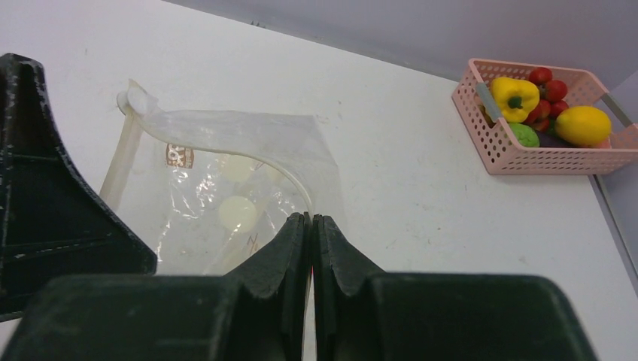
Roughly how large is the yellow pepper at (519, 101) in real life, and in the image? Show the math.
True size ≈ 7.0 cm
Endpoints: (506, 77), (527, 115)
Size in the image = sqrt((527 - 506)^2 + (115 - 77)^2) = 43 px
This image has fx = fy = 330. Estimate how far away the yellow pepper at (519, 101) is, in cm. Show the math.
Depth = focal length * true size / size in the image = 330 * 7.0 / 43 = 53.7 cm
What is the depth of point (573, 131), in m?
0.54
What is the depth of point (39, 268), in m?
0.14
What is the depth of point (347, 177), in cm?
49.2
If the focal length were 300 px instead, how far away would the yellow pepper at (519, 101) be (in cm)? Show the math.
Depth = focal length * true size / size in the image = 300 * 7.0 / 43 = 48.8 cm
